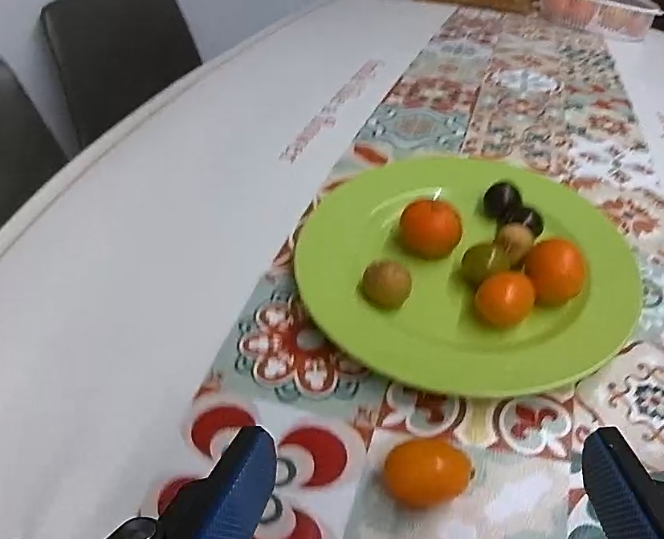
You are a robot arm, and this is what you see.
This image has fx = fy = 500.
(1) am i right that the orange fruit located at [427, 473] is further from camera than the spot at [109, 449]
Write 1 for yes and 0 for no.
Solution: 0
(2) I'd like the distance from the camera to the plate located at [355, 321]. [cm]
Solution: The plate located at [355, 321] sits about 26.5 cm away.
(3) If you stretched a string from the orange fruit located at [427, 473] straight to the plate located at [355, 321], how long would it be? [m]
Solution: Approximately 0.099 m.
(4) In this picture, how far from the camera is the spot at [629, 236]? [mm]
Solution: Looks like 326 mm.
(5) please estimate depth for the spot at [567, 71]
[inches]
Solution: Depth: 23.4 in.
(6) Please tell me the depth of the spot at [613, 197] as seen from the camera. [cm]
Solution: Estimated at 36.3 cm.
